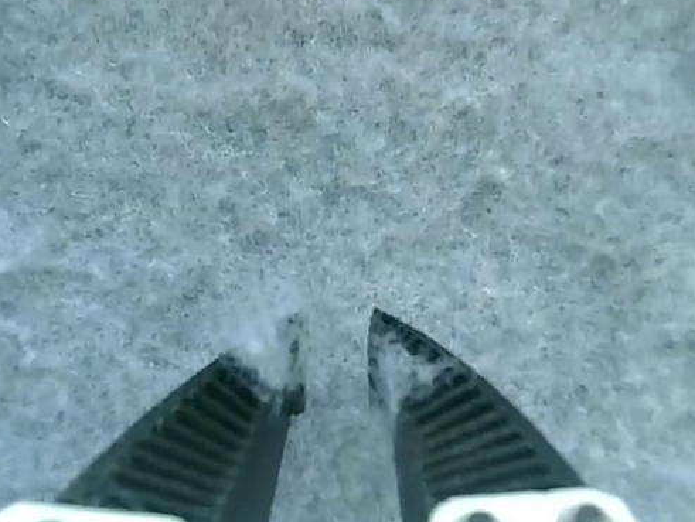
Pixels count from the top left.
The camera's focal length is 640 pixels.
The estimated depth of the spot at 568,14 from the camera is 139 millimeters.
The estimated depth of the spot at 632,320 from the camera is 135 millimeters.
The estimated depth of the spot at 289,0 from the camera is 141 millimeters.
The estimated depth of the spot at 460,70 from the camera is 139 millimeters.
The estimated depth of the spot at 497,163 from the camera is 138 millimeters.
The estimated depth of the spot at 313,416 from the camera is 136 millimeters.
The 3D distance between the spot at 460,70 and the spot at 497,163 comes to 22 millimeters.
